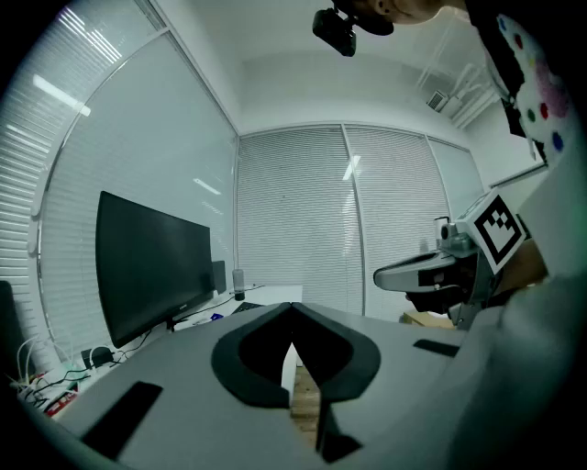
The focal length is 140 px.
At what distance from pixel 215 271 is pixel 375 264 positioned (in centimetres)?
127.4

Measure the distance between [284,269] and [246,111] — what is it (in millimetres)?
1893

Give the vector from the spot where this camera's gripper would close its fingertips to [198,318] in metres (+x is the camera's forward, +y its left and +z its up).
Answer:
(0.347, 0.392, -0.294)

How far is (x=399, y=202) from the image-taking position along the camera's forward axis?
1.108 m

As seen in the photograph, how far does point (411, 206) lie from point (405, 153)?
0.605 meters

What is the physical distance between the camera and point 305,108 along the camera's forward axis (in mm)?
1263

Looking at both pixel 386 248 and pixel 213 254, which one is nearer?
pixel 213 254

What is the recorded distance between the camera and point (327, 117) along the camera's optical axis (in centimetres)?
123.3

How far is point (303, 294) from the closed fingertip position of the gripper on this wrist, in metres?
1.135

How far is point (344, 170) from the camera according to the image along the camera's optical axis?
118.7 centimetres

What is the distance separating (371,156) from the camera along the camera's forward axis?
1.158 metres

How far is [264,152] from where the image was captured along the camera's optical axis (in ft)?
4.237

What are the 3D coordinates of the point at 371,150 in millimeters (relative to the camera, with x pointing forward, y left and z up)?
(1160, -814, 862)

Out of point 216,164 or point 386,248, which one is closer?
point 216,164

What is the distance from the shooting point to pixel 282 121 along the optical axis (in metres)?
1.276

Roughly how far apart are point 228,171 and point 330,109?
1.335 m

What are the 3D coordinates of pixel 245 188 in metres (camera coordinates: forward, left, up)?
(1.280, 0.451, 0.454)

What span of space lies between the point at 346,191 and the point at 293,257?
0.762m

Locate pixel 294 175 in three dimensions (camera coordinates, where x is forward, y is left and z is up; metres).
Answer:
(1.238, -0.031, 0.556)

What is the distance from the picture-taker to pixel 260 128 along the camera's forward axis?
1277mm

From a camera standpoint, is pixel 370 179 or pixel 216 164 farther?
pixel 370 179

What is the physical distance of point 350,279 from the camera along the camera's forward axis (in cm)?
112.3

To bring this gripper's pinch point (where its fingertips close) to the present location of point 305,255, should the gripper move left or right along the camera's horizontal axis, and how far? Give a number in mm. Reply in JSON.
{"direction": "right", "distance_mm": 115}

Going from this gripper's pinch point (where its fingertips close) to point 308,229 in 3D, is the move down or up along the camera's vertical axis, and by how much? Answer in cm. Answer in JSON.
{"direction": "up", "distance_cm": 9.7}

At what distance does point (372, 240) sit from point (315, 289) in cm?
65.7
